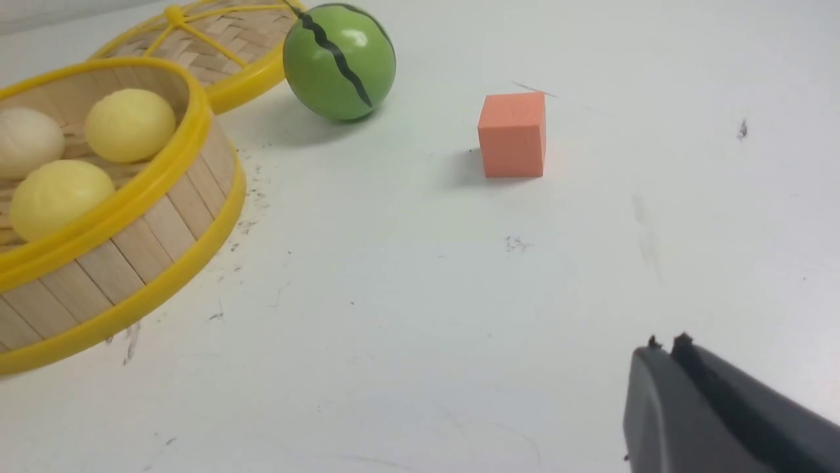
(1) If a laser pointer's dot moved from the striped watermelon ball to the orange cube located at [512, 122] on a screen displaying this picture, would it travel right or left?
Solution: Right.
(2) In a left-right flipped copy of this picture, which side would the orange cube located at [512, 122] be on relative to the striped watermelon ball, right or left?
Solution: Left.
